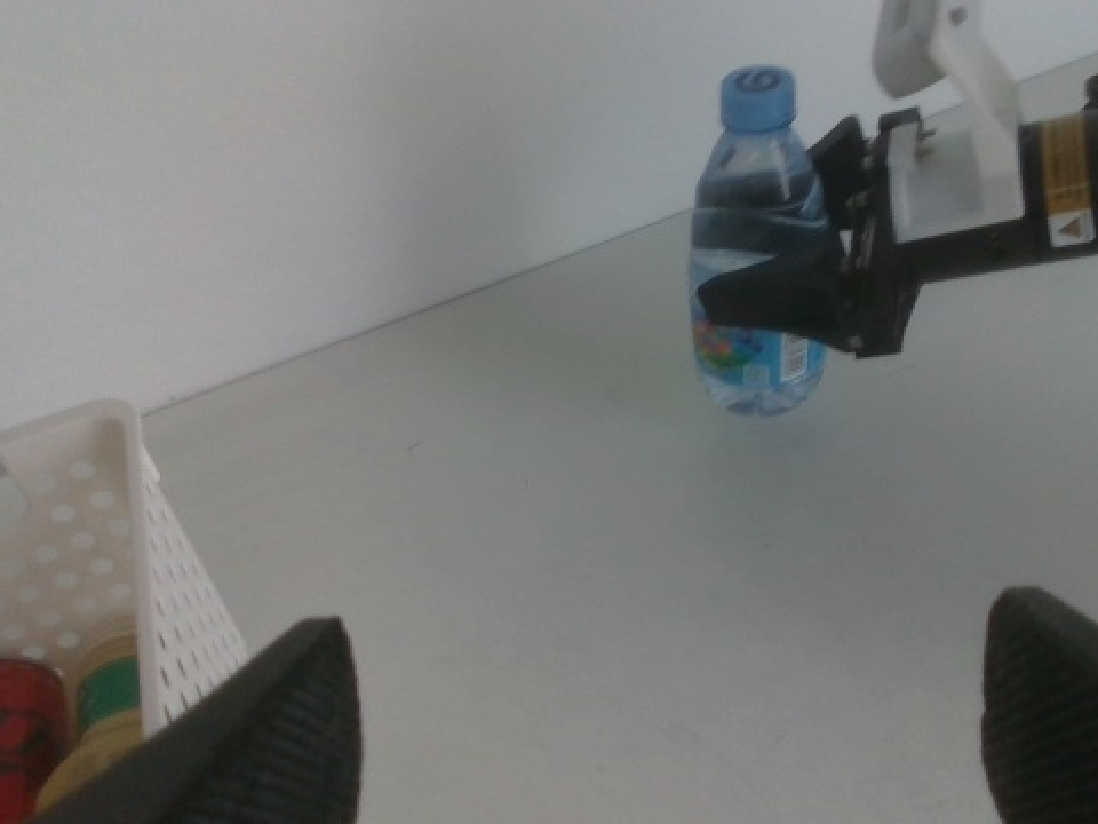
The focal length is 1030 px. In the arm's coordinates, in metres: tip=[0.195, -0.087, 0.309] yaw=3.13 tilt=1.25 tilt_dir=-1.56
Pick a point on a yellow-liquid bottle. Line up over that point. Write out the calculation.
Yellow-liquid bottle: at (101, 738)
Spot straight below the gripper: below the picture
Offset right in the picture ≈ -0.229 m
Offset up in the picture ≈ 0.147 m
Picture right, in the arm's axes = (cos(yaw), sin(yaw)) = (cos(3.13), sin(3.13)) = (-1.000, 0.012)
Picture up, in the arm's axes = (-sin(yaw), cos(yaw)) = (-0.012, -1.000)
Move = offset right · picture right + offset up · picture up = -0.229 · (-1.000, 0.012) + 0.147 · (-0.012, -1.000) = (0.227, -0.150) m
Goal = tip + move = (0.195, -0.087) + (0.227, -0.150) = (0.422, -0.237) m
Length of the move = √(0.227² + (-0.150)²) = 0.272 m
Already lined up (within 0.02 m)? 0.272 ≥ 0.02, so no
